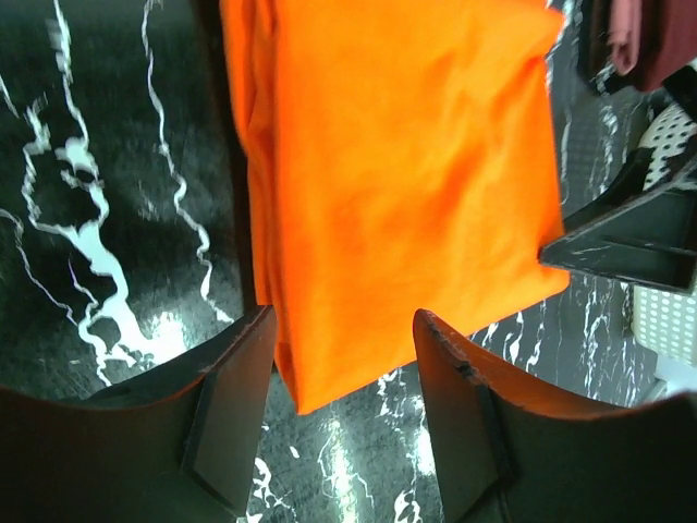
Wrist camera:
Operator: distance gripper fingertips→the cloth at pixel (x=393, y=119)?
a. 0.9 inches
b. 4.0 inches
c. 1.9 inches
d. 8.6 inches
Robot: b. 4.0 inches
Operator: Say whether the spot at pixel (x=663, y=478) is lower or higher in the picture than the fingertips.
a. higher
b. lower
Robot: b. lower
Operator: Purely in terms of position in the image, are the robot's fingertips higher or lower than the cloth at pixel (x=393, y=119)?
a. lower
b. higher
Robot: a. lower
